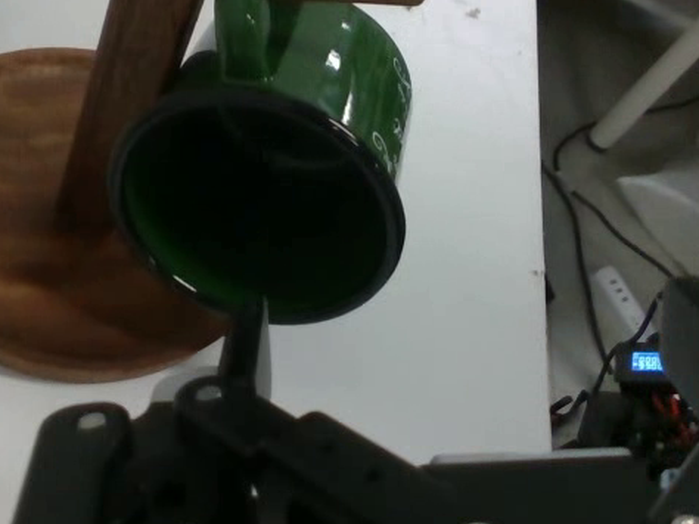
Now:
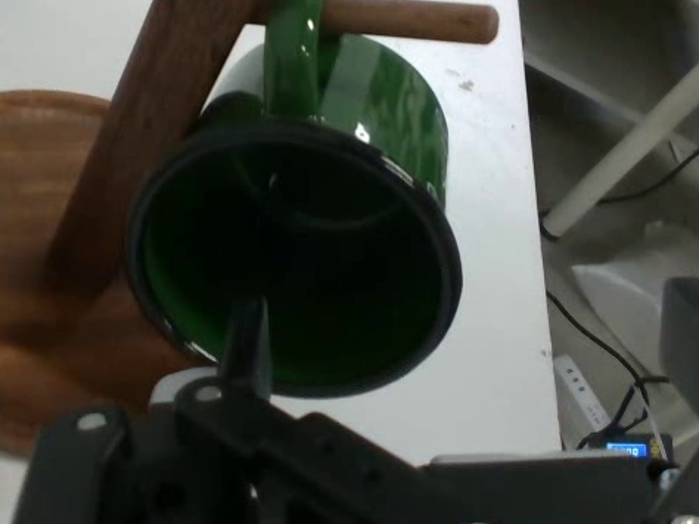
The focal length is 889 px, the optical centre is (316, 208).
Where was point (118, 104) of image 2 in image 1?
[98, 69]
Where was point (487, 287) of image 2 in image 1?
[482, 213]
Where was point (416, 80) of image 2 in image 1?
[374, 35]
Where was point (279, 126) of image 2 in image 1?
[228, 90]
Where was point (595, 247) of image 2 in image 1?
[643, 157]
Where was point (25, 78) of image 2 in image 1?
[36, 35]
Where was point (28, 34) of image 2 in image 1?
out of view
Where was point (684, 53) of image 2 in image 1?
out of view
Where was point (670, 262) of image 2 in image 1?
out of view
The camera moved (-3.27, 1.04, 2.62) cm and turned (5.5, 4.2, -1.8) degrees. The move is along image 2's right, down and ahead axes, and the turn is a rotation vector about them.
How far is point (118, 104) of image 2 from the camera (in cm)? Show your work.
Same point in image 1: (98, 69)
Lens distortion: small
With the camera's turn undone = (98, 69) rotated by (-5.5, -4.2, 1.8) degrees = (33, 146)
Shift in x = 33 − 118 = -85 px
Pixels from centre = 33 − 316 = -283 px
Depth = (focal length × move right − pixels from centre × move ahead) / shift = (889 × (-3.27) − (-283) × 2.62) / (-85) = (-2907.03 − (-741.46)) / (-85) = -2165.57 / (-85) = 25.5 cm
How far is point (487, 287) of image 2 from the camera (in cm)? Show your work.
Same point in image 1: (482, 213)
Lens distortion: small
With the camera's turn undone = (482, 213) rotated by (-5.5, -4.2, 1.8) degrees = (414, 302)
Shift in x = 414 − 487 = -73 px
Pixels from centre = 414 − 316 = 98 px
Depth = (focal length × move right − pixels from centre × move ahead) / shift = (889 × (-3.27) − 98 × 2.62) / (-73) = (-2907.03 − 256.76) / (-73) = -3163.79 / (-73) = 43.3 cm
